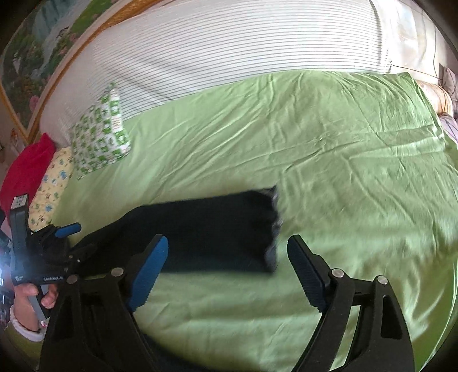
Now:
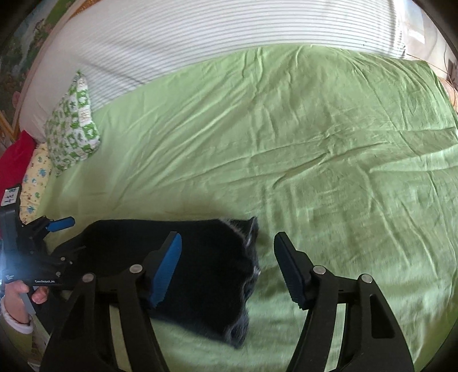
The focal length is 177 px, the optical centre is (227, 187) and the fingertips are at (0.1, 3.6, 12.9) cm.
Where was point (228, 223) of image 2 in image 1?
[258, 191]
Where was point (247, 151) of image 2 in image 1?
[267, 151]
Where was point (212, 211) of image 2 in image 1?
[246, 187]
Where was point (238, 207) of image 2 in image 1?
[263, 184]
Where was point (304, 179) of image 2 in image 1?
[306, 165]
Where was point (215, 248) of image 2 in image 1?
[251, 208]
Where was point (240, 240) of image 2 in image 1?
[269, 198]
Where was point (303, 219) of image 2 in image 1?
[307, 189]
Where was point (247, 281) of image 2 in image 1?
[274, 226]
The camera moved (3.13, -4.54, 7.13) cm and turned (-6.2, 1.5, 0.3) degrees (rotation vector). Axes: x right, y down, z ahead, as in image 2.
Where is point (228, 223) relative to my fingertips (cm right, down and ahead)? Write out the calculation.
Match in image 1: (258, 191)
Lens distortion: small
Without the rotation = (258, 191) rotated by (6.2, -1.5, -0.3) degrees = (253, 172)
Shift in y = 172 − 223 = -51 px
Pixels from centre = 172 − 187 = -15 px
Depth = (focal length × move down − pixels from centre × move ahead) ÷ shift = (177 × (-4.54) − (-15) × 7.13) ÷ (-51) = (-803.58 − (-106.95)) ÷ (-51) = -696.63 ÷ (-51) = 13.7 cm
Right of the camera = (x − centre x) × depth ÷ focal length = (228 − 227) × 13.7 ÷ 177 = 0.1 cm
Down from the camera = (y − centre y) × depth ÷ focal length = (223 − 187) × 13.7 ÷ 177 = 2.8 cm
Offset = (right, down, depth) − fingertips = (0.1, 2.8, 13.7) − (0.1, 3.6, 12.9) = (0.0, -0.8, 0.8) cm
Between the fingers? maybe
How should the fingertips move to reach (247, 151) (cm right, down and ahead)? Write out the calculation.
Match in image 1: (267, 151)
Lens distortion: too large to triangulate
Estimated depth ≈ 17.9 cm
Right of the camera = (x − centre x) × depth ÷ focal length = (247 − 227) × 17.9 ÷ 177 = 2.0 cm
Down from the camera = (y − centre y) × depth ÷ focal length = (151 − 187) × 17.9 ÷ 177 = -3.6 cm
Offset = (right, down, depth) − fingertips = (2.0, -3.6, 17.9) − (0.1, 3.6, 12.9) = (1.9, -7.2, 5.0) cm
Between the fingers? no
